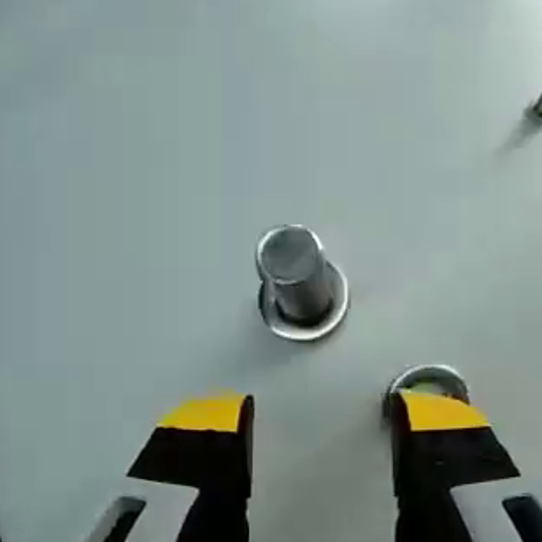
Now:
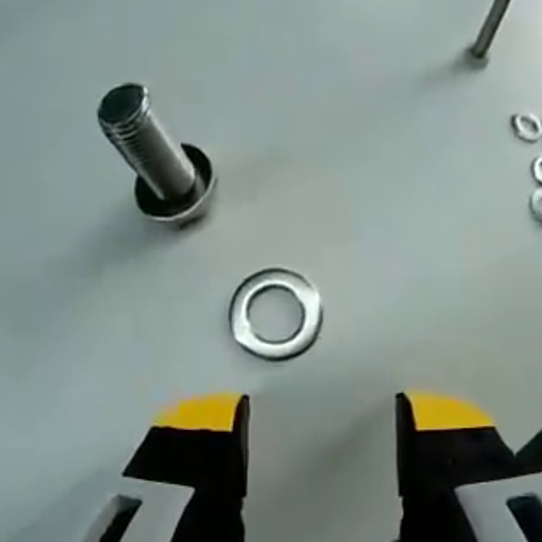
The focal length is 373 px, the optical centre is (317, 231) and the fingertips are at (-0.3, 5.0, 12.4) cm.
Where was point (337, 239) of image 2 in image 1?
[458, 319]
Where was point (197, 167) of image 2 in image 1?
[326, 280]
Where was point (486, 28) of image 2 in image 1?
out of view
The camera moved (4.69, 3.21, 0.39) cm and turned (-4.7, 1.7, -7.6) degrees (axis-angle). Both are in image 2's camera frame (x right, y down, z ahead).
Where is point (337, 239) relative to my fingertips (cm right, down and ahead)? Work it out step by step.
Match in image 1: (458, 319)
Lens distortion: too large to triangulate
Depth by eye: about 15.2 cm
Right of the camera = (x - centre x) * depth / focal length = (337 - 317) * 15.2 / 373 = 0.8 cm
Down from the camera = (y - centre y) * depth / focal length = (239 - 231) * 15.2 / 373 = 0.3 cm
From the fingertips = (right, down, depth) - fingertips = (0.8, 0.3, 15.2) - (-0.3, 5.0, 12.4) = (1.1, -4.7, 2.8) cm
Between the fingers? no
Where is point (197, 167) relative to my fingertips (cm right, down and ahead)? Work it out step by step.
Match in image 1: (326, 280)
Lens distortion: small
Without the rotation = (326, 280) rotated by (4.7, -1.7, 7.6) degrees = (310, 249)
Parallax in x = 310 - 197 = 113 px
Pixels from centre = 310 - 317 = -7 px
Depth = (focal length * move right - pixels from centre * move ahead) / parallax = (373 * 4.69 - (-7) * 0.39) / 113 = (1749.37 - (-2.73)) / 113 = 1752.1 / 113 = 15.5 cm
Right of the camera: about -5.2 cm
Down from the camera: about -2.8 cm
From the fingertips = (right, down, depth) - fingertips = (-5.2, -2.8, 15.5) - (-0.3, 5.0, 12.4) = (-4.9, -7.8, 3.1) cm
Between the fingers? no
